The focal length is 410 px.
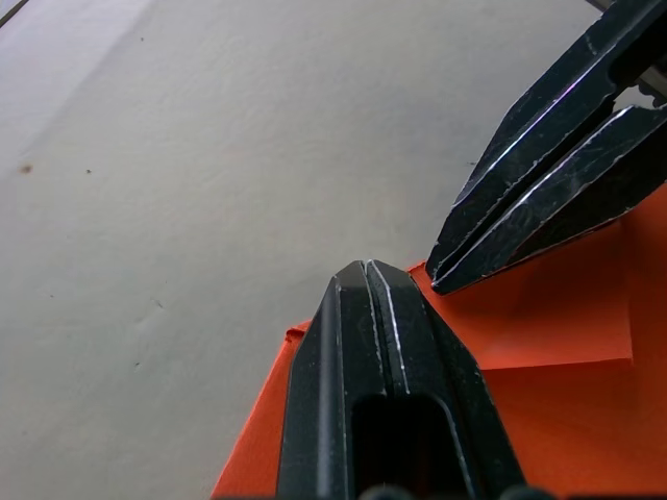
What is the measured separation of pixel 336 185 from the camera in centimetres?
12.4

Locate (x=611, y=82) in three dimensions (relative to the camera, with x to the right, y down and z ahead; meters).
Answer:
(0.057, -0.034, 0.083)

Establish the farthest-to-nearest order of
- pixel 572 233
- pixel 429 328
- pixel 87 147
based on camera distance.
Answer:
pixel 87 147, pixel 572 233, pixel 429 328

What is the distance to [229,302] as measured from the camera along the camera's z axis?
10.8 cm

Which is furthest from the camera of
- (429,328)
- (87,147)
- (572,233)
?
(87,147)

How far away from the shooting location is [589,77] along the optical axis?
3.33 inches

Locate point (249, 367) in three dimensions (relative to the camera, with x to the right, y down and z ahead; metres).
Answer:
(-0.020, 0.029, 0.099)

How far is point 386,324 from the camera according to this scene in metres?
0.067

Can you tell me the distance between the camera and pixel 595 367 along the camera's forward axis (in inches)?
3.63

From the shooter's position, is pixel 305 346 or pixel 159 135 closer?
pixel 305 346

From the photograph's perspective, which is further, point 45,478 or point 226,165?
point 226,165

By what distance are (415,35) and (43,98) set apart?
5.50 inches

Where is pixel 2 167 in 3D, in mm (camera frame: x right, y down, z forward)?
(-110, -27, 135)

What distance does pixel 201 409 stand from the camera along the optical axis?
0.312 ft

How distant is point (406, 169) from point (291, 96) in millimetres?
49

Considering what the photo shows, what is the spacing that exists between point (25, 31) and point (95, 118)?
0.066 meters

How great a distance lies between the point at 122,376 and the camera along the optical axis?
0.329ft

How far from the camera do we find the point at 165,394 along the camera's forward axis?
97 millimetres

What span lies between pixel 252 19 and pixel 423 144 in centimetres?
8.9

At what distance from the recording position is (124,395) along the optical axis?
98 mm

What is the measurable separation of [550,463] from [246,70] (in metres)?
0.148

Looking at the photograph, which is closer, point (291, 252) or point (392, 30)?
point (291, 252)

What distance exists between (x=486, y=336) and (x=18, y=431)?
11.3cm
